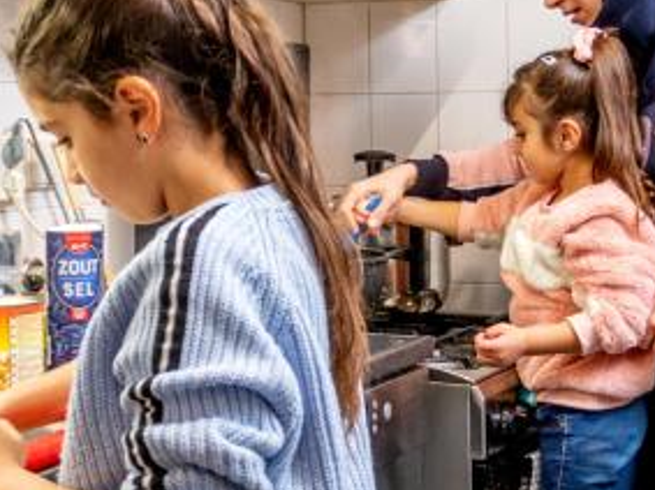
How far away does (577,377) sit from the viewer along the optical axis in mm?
1889

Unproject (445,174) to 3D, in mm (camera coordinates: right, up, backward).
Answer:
(187, 111, -2425)

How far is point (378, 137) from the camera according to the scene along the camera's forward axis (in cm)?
287

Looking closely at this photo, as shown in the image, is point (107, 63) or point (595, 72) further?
point (595, 72)

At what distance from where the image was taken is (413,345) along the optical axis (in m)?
1.84

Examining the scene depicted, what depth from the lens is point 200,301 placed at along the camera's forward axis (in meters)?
0.97

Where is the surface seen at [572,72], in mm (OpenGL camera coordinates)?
(311, 218, -1945)

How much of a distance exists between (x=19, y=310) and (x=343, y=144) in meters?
1.46

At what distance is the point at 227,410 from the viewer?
95 cm

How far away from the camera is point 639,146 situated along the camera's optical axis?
1.94 metres

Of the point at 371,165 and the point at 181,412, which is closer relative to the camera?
the point at 181,412

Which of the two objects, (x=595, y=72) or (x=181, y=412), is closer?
(x=181, y=412)

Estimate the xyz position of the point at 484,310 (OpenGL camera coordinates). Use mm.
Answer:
(286, -118, -2795)

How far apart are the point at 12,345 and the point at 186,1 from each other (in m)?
0.55

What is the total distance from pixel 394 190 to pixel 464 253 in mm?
537

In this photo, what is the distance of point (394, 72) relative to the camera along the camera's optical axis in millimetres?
2834

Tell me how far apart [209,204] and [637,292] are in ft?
3.06

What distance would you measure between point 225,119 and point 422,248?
1450mm

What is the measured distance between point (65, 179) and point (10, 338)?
0.63 m

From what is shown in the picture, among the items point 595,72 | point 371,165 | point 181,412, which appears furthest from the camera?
point 371,165

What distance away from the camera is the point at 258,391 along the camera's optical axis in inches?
37.8

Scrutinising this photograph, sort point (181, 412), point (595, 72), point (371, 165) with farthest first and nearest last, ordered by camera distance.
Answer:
point (371, 165) > point (595, 72) > point (181, 412)

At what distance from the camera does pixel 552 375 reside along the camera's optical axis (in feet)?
6.30
